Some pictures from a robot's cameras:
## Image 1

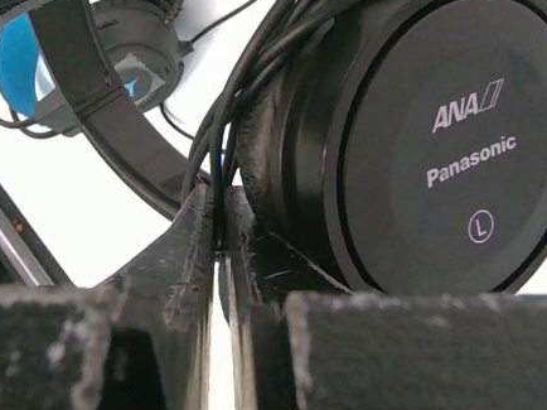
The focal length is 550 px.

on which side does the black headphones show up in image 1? right
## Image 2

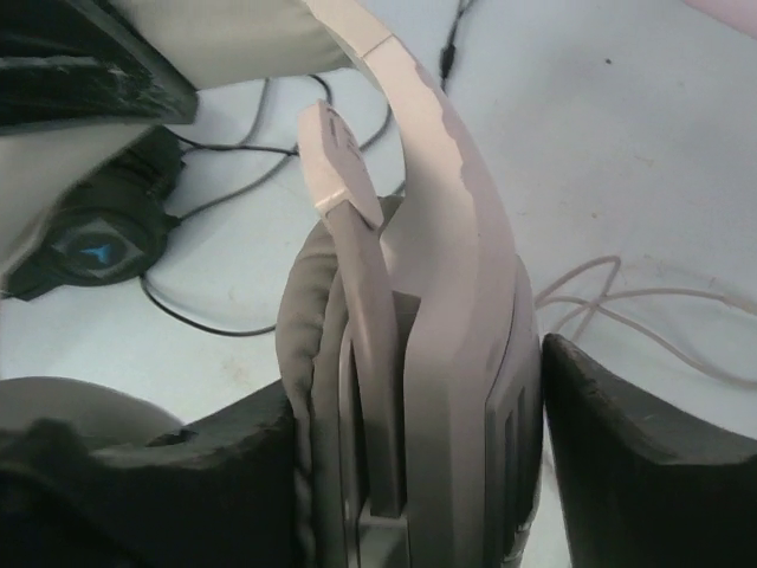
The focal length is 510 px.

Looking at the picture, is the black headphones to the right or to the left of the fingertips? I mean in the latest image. left
